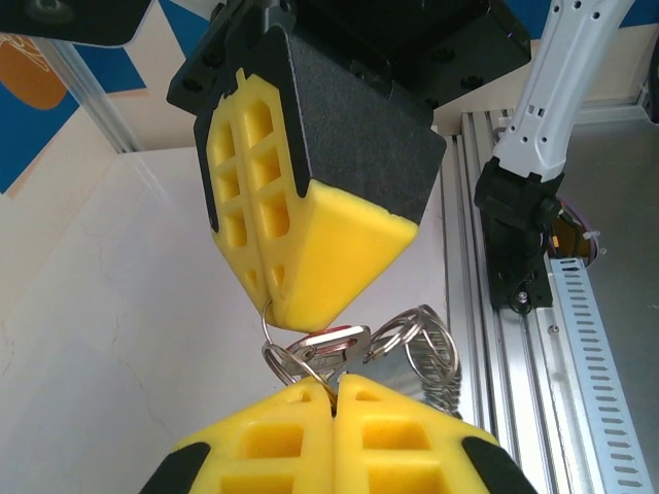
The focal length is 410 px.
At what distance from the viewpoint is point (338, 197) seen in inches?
3.45

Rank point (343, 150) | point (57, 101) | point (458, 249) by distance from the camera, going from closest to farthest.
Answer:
point (343, 150) → point (458, 249) → point (57, 101)

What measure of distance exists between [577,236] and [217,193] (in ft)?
1.825

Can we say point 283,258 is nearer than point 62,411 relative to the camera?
Yes

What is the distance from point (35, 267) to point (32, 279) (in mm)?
22

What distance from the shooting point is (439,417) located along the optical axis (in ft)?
0.234

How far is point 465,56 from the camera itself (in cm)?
11.3

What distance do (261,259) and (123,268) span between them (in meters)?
0.670

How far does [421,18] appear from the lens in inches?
4.14

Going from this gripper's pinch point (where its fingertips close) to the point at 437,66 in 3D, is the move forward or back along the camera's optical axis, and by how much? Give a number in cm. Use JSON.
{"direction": "forward", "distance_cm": 2.4}

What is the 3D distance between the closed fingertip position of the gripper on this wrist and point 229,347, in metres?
0.486

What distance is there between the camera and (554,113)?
1.282ft

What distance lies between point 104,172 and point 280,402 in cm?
95.2

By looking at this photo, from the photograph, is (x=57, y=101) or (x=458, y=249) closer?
(x=458, y=249)

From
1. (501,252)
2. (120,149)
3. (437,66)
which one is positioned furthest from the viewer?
(120,149)

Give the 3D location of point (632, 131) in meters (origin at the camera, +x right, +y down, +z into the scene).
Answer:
(0.486, -0.185, 0.644)

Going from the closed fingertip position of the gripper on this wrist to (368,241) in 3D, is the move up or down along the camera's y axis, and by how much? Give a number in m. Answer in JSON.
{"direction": "up", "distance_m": 0.036}

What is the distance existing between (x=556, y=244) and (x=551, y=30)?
0.930 ft

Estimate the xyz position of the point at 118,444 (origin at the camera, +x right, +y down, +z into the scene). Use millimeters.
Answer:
(-260, 244, 494)

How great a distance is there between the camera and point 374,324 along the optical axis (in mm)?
526

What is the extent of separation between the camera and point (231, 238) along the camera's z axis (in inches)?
4.51

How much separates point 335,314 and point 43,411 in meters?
0.618

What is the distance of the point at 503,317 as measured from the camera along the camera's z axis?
0.498 metres

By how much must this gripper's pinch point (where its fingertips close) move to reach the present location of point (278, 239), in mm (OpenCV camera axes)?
(-14, -37, 3)

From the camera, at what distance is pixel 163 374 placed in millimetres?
543

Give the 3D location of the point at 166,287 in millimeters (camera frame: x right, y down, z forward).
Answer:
(-259, 65, 637)

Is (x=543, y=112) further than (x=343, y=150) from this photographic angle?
Yes
